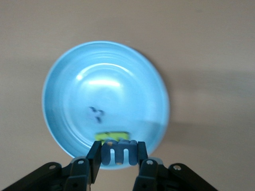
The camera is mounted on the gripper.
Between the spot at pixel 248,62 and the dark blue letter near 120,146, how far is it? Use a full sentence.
The vector from the dark blue letter near 120,146 to the spot at pixel 248,62 has a length of 21 cm.

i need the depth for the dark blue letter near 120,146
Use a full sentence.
From where the picture was taken, the dark blue letter near 120,146 is about 15 cm away.

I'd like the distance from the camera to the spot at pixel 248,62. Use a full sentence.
The spot at pixel 248,62 has a depth from the camera of 22 cm.

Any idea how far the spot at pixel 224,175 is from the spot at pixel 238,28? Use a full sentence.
Going straight from the spot at pixel 224,175 to the spot at pixel 238,28 covers 22 cm.

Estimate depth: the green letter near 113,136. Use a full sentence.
The estimated depth of the green letter near 113,136 from the camera is 25 cm.

